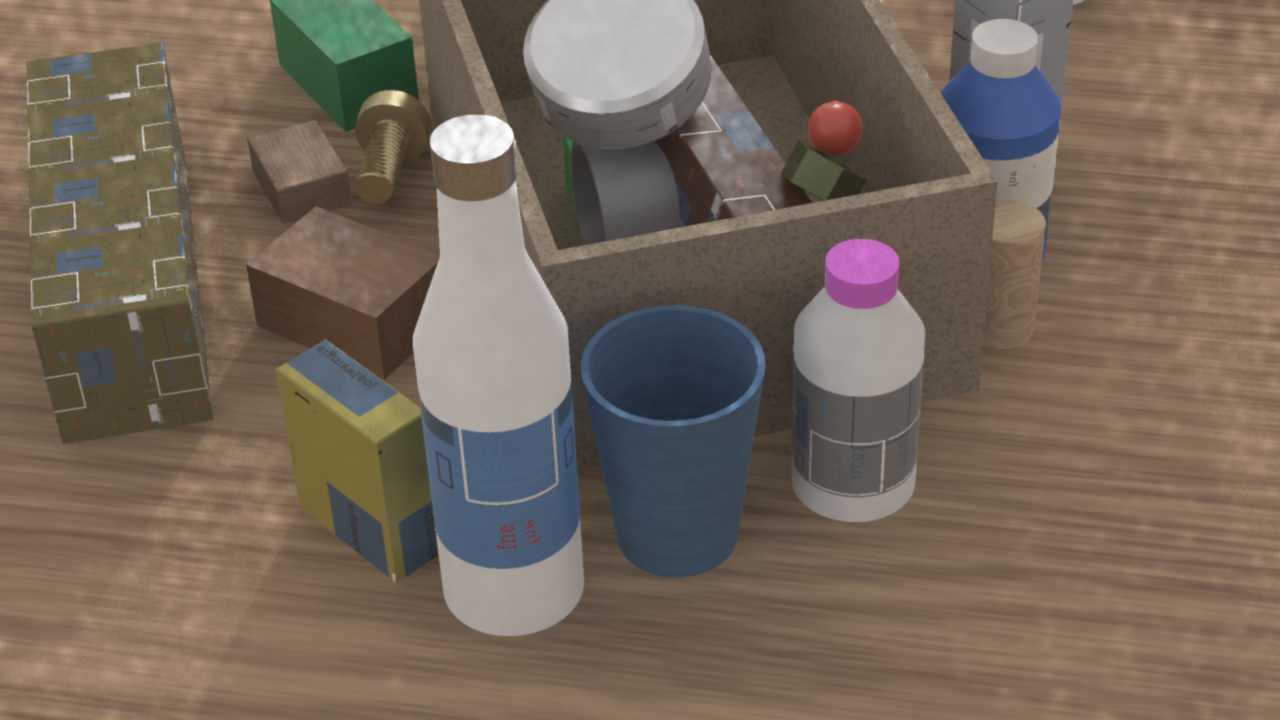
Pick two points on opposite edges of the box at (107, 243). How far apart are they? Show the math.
Real span: about 7.4 cm
Edges: (30, 252), (192, 234)
Span in the image = sqrt((192 - 30)^2 + (252 - 234)^2) = 163 px
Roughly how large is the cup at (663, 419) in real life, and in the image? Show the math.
Real span: about 11.4 cm
Edges: (640, 568), (682, 306)
Span in the image = sqrt((682 - 640)^2 + (568 - 306)^2) = 265 px
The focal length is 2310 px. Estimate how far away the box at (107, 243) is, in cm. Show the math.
Distance from the camera = focal length * real span / span in the image = 2310 * 7.4 / 163 = 104.9 cm
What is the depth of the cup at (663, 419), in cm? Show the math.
Distance from the camera = focal length * real span / span in the image = 2310 * 11.4 / 265 = 99.4 cm
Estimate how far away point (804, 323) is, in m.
0.964
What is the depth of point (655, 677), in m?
0.941
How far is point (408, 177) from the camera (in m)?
1.207
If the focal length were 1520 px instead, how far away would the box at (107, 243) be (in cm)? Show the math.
Distance from the camera = focal length * real span / span in the image = 1520 * 7.4 / 163 = 69.0 cm
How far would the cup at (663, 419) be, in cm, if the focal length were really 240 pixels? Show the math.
Distance from the camera = focal length * real span / span in the image = 240 * 11.4 / 265 = 10.3 cm
